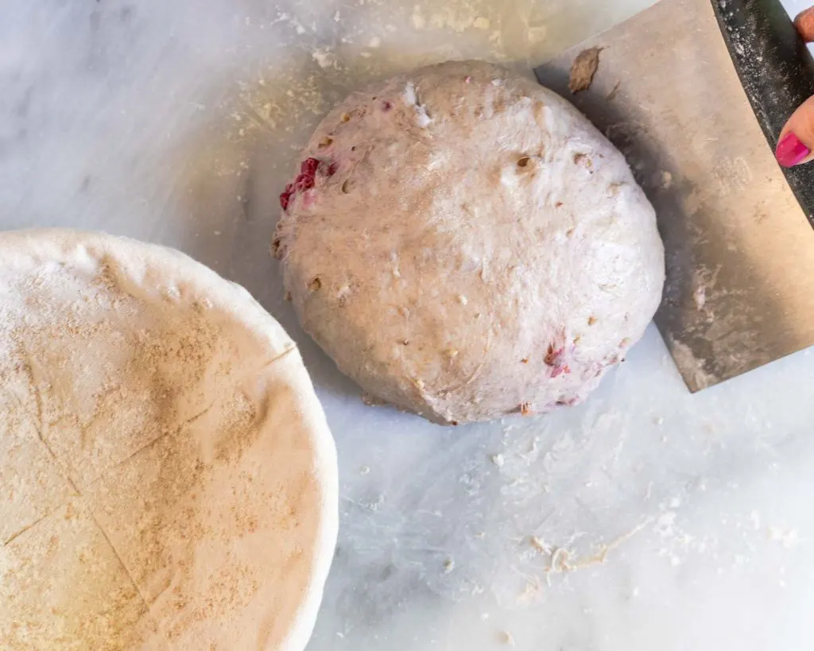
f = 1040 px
The distance between the lens and the flour dusted dough located at (x=470, y=243) is 43.9cm.
The span of the flour dusted dough located at (x=470, y=243) from edge to edge is 16.2cm.
